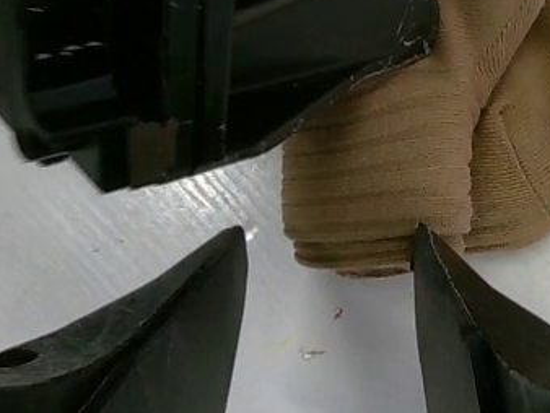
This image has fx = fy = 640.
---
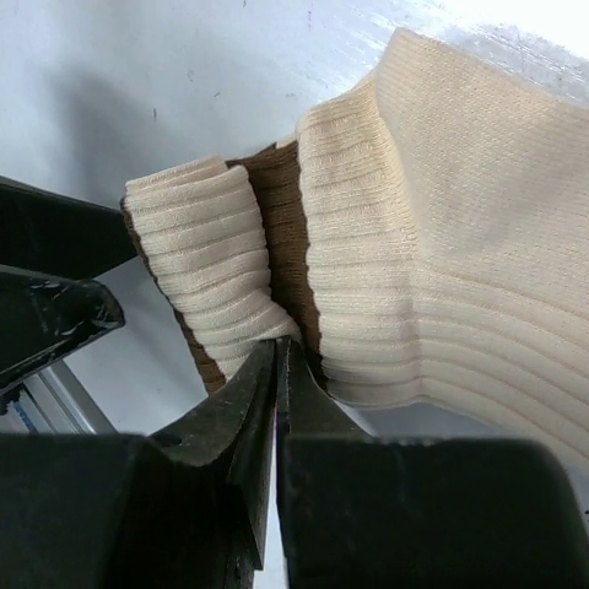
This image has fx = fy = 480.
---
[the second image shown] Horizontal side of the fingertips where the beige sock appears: right
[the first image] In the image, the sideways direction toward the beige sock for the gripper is right.
